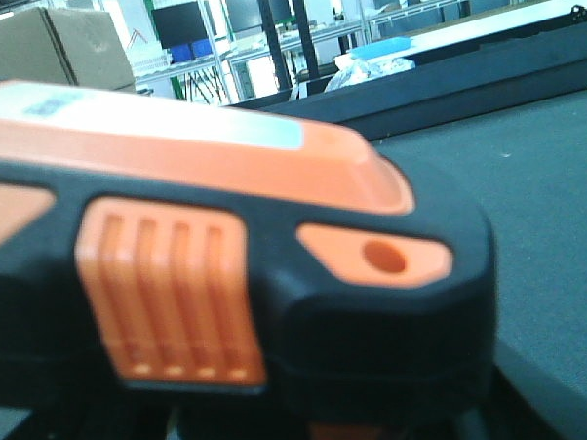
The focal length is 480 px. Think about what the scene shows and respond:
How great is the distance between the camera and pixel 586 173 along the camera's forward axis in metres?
0.443

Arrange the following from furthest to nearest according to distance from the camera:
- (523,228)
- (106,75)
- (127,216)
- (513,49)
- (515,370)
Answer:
1. (106,75)
2. (513,49)
3. (523,228)
4. (515,370)
5. (127,216)

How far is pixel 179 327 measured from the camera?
62 millimetres

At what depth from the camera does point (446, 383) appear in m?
0.062

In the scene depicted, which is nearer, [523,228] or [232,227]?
[232,227]

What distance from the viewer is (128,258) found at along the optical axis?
5.8 cm

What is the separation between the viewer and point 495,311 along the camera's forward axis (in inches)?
2.50

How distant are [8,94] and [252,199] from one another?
0.052 metres

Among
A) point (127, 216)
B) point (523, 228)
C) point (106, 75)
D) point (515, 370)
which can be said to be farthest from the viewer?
point (106, 75)

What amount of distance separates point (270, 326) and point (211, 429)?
3.4cm

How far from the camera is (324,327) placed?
5.7 centimetres

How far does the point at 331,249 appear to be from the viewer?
0.061 m

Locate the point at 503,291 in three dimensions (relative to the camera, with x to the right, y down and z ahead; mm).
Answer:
(139, 47, 323)

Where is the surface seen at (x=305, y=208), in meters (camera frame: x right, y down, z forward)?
(0.002, -0.002, 0.066)

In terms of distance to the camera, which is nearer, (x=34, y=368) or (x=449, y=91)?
(x=34, y=368)

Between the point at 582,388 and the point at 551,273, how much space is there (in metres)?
0.101

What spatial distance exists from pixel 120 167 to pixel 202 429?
46mm

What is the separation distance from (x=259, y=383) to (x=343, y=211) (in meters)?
0.026

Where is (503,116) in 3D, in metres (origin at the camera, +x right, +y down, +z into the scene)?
(0.285, -0.141, 0.657)

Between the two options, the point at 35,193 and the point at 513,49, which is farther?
the point at 513,49

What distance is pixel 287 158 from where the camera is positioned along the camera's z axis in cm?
7.3

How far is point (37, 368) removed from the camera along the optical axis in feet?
0.203
